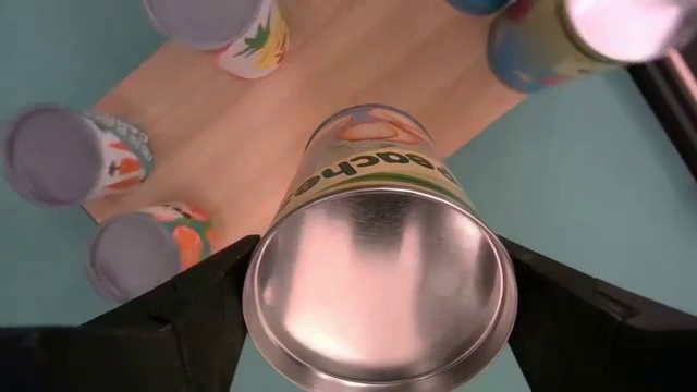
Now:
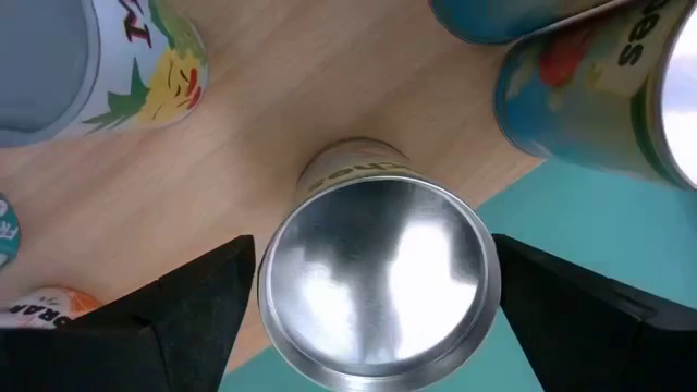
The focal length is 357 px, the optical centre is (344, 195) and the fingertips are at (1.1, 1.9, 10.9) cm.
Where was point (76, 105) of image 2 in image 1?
[246, 27]
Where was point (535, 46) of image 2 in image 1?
[510, 7]
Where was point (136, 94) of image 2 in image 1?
[266, 33]
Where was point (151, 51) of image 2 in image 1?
[275, 9]
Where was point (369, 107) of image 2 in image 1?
[391, 66]
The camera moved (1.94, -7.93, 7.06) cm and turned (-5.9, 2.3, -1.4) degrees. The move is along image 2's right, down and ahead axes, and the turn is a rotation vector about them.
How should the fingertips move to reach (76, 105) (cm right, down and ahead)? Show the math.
Same point in image 1: (246, 27)
Lens distortion: small
With the camera's turn undone = (246, 27) rotated by (5.9, -2.3, 1.4) degrees = (229, -26)
Disparity in x = 229 − 76 = 153 px
Pixels from centre = 229 − 344 = -115 px
Depth = (focal length × move right − pixels from centre × move ahead) / disparity = (357 × 1.94 − (-115) × 7.06) / 153 = (692.58 − (-811.9)) / 153 = 1504.48 / 153 = 9.8 cm
Right of the camera = (x − centre x) × depth / focal length = (76 − 344) × 9.8 / 357 = -7.4 cm
Down from the camera = (y − centre y) × depth / focal length = (105 − 195) × 9.8 / 357 = -2.5 cm
From the fingertips = (right, down, depth) − fingertips = (-7.4, -2.5, 9.8) − (1.1, 1.9, 10.9) = (-8.5, -4.4, -1.1) cm
Would closing now pinch that exact spot? no
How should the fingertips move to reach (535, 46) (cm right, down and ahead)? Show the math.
Same point in image 1: (510, 7)
Lens distortion: small
With the camera's turn undone = (510, 7) rotated by (5.9, -2.3, 1.4) degrees = (508, -34)
Disparity in y = -34 − 46 = -80 px
Pixels from centre = -34 − 195 = -229 px
Depth = (focal length × move down − pixels from centre × move ahead) / disparity = (357 × (-7.93) − (-229) × 7.06) / (-80) = (-2831.01 − (-1616.74)) / (-80) = -1214.27 / (-80) = 15.2 cm
Right of the camera ≈ 8.3 cm
Down from the camera ≈ -6.4 cm
From the fingertips = (right, down, depth) − fingertips = (8.3, -6.4, 15.2) − (1.1, 1.9, 10.9) = (7.2, -8.3, 4.3) cm
Would closing now pinch that exact spot? no
